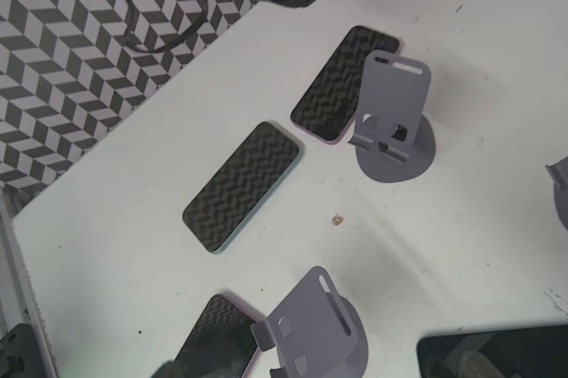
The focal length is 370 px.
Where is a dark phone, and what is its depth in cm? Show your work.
Location: (250, 172)
Edges: (196, 236), (284, 134)
Apparent size = √((284 - 196)² + (236 - 134)²) = 135 px
Real size ≈ 15.0 cm
Distance from the camera = focal length · real size / apparent size = 370 · 15.0 / 135 = 41.1 cm
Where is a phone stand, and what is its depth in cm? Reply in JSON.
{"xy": [312, 326], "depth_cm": 26.4}
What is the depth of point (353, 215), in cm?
37.9
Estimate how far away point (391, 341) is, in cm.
32.2
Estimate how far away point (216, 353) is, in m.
0.358
